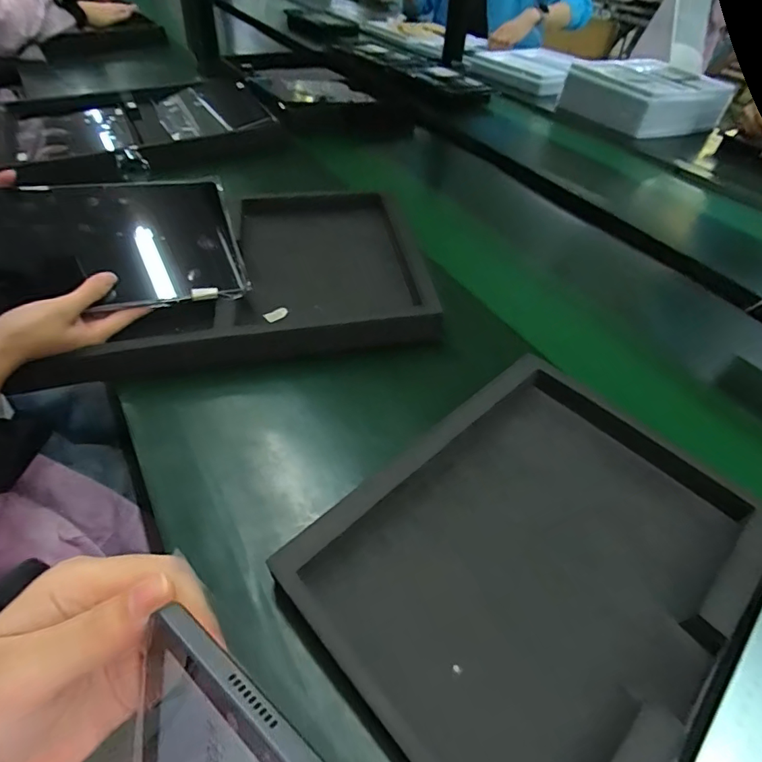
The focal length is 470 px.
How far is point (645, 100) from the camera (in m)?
1.050
